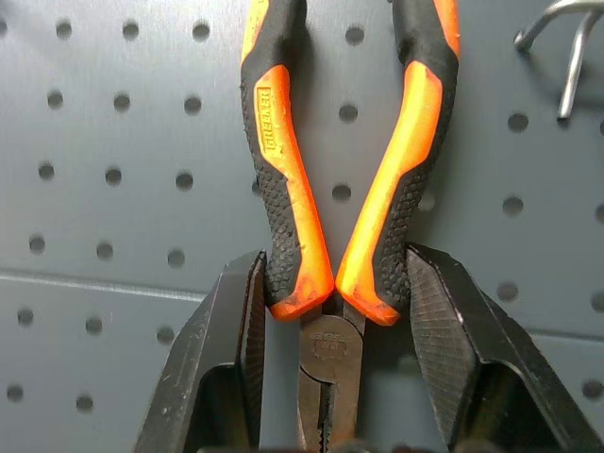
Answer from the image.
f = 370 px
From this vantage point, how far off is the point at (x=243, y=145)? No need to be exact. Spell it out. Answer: one hundred twelve millimetres
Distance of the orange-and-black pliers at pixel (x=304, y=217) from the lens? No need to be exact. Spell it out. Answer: ninety-one millimetres
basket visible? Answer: nope
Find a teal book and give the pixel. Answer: no teal book in this image
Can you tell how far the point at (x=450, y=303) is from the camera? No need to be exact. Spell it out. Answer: seventy-one millimetres
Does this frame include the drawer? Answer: nope
